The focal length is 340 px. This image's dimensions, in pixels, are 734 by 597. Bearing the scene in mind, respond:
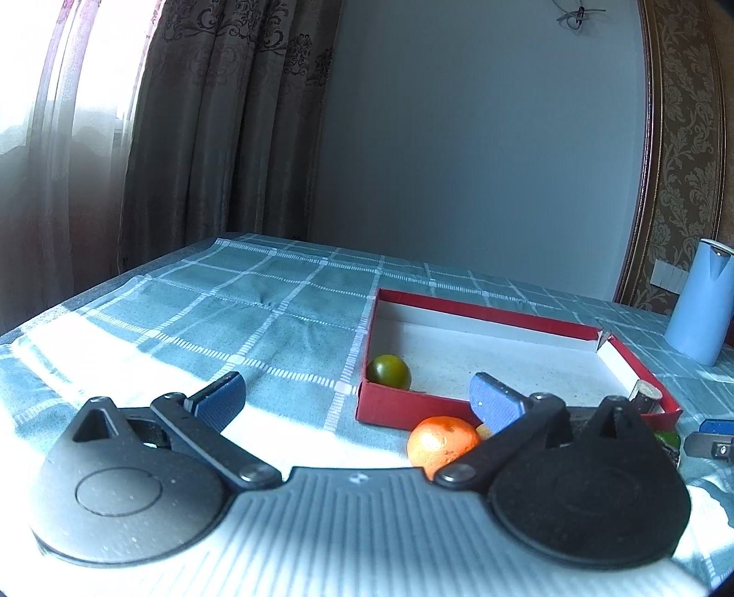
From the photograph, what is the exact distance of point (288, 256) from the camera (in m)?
0.56

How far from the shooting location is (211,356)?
0.848 feet

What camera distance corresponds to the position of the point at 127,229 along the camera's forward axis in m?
0.64

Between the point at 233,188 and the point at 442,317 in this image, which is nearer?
the point at 442,317

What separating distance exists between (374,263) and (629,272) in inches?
35.85

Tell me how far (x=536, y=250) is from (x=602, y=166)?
1.353ft

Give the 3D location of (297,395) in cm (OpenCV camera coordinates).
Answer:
(-4.4, 7.4, 23.3)

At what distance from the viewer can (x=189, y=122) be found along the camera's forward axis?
70.6 cm

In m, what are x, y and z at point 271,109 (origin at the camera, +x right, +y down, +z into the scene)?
(-0.268, -0.557, 0.915)

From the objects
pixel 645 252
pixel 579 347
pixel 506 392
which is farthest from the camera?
pixel 645 252

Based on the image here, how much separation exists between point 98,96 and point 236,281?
579 millimetres

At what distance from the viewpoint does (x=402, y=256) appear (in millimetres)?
1294

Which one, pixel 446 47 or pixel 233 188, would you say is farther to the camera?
pixel 446 47

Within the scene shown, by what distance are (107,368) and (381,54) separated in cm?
136.6

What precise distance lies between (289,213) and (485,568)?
1312 millimetres

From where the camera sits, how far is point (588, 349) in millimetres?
372

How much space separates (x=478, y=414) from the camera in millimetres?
125

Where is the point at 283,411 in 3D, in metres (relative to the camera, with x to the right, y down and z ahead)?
(-0.050, 0.080, 0.216)

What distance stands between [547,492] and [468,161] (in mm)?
1233

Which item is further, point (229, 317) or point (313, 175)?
point (313, 175)

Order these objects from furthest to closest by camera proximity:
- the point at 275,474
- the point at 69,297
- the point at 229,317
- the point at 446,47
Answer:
1. the point at 446,47
2. the point at 69,297
3. the point at 229,317
4. the point at 275,474

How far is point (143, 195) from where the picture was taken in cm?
71.4

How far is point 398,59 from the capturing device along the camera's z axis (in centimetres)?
109.2
